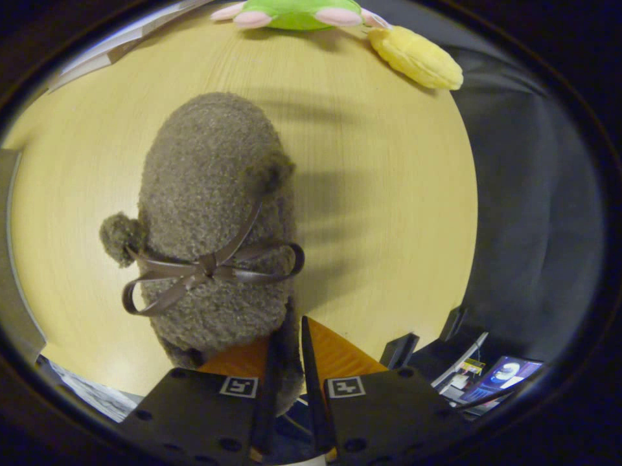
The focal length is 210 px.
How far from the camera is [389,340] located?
23.8 centimetres

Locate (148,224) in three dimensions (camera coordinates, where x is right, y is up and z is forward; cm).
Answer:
(-7.3, 0.5, 7.5)

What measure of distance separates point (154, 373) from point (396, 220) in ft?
1.042

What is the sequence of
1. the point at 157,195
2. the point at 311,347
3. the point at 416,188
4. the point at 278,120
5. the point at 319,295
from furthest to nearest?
the point at 416,188 > the point at 319,295 > the point at 278,120 > the point at 311,347 > the point at 157,195

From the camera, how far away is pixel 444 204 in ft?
0.853

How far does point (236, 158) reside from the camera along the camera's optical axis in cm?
8.7

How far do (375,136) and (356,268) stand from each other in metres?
0.158

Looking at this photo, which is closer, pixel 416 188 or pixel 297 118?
pixel 297 118

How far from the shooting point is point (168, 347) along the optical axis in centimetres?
8.3

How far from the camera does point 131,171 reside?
110 mm

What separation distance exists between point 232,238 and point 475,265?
48.7 centimetres

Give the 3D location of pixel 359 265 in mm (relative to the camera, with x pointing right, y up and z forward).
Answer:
(47, -36, 200)

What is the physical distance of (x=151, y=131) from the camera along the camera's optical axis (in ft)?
0.367

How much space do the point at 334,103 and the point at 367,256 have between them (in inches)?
7.13

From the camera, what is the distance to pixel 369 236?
202 mm

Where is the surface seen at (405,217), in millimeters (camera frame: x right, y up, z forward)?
(107, 21, 223)

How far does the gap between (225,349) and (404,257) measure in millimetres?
210

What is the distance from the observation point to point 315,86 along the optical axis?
0.165 metres

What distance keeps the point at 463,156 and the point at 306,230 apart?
350mm

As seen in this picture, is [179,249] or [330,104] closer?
[179,249]

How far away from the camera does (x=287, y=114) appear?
0.158 metres

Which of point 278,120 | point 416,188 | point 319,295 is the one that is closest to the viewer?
point 278,120

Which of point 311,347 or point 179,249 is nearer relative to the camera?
point 179,249
